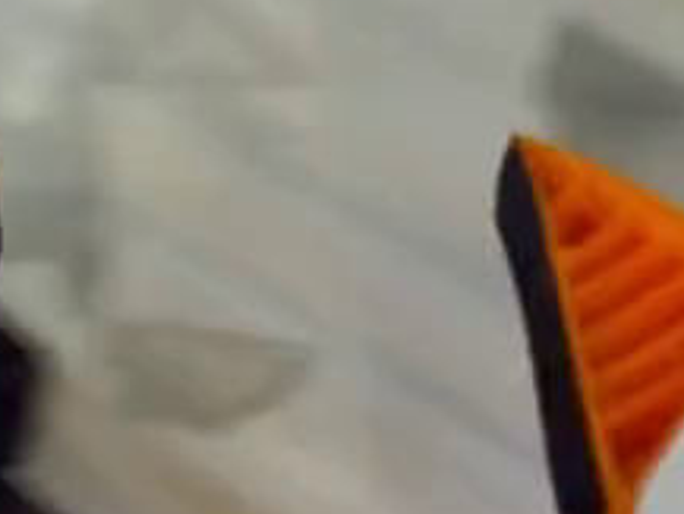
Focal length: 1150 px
Q1. The spot at (7, 253) vs the spot at (474, 477), which is nearer the lens?
A1. spot at (474, 477)

Q2. What is the direct line distance between the spot at (524, 474) and the spot at (449, 45)? (Unit: cm) Digits only.
A2. 14.5

Q3. Which object has the greater depth, the spot at (80, 313) or the spot at (449, 45)?
A3. spot at (80, 313)

Q4. the depth at the spot at (398, 42)? (Unit: cm) Digits only.
A4. 38.2

Q5. How far would I have to move to get from the spot at (474, 477) to the spot at (80, 313) in a straight line? (Unit: cm) Digits only.
A5. 18.5

Q6. Distance, the spot at (7, 253) to the spot at (310, 26)? (Unit: cm) Digits only.
A6. 19.8

